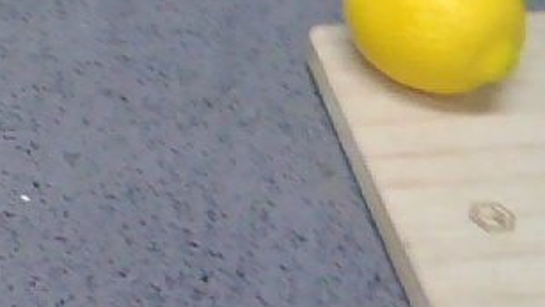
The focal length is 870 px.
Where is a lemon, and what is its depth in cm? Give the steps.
Pixel: (432, 6)
Opposite edges: (343, 12), (524, 12)
Span in pixels = 524 - 343 = 181 px
Real span ≈ 7.7 cm
Depth = focal length × real span / span in pixels = 870 × 7.7 / 181 = 37.0 cm
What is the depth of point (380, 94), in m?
0.408
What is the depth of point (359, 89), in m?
0.410
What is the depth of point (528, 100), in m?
0.407
